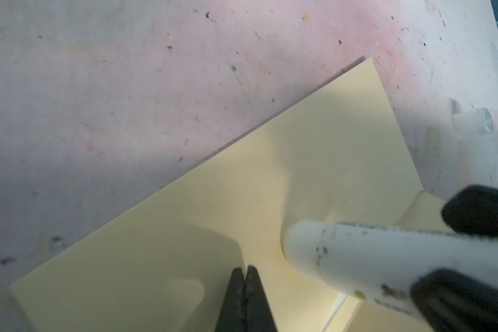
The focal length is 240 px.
jaw alignment to the white glue stick at (369, 260): 1.7 inches to the right, 0.8 inches up.
depth reading for the white glue stick at (369, 260): 3.0 inches.
